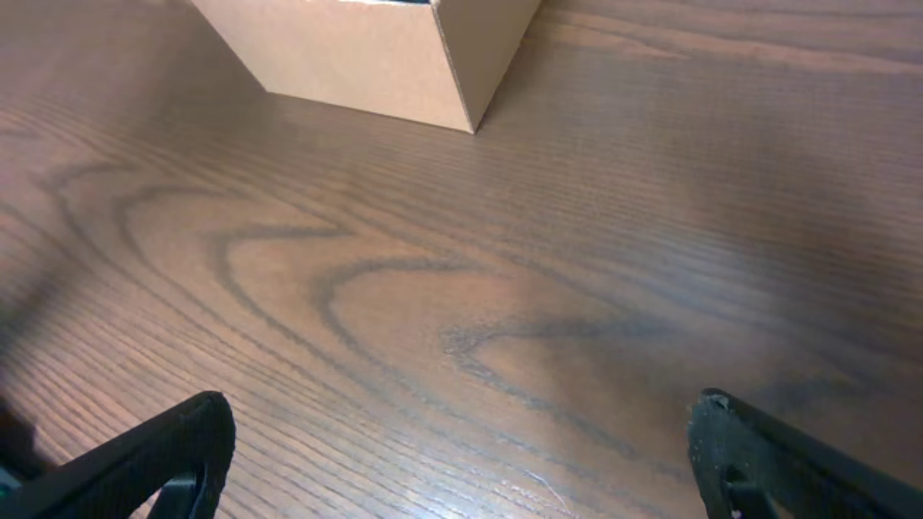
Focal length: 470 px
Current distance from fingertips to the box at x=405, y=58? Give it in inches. Roughly 9.3in.
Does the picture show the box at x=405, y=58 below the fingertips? No.
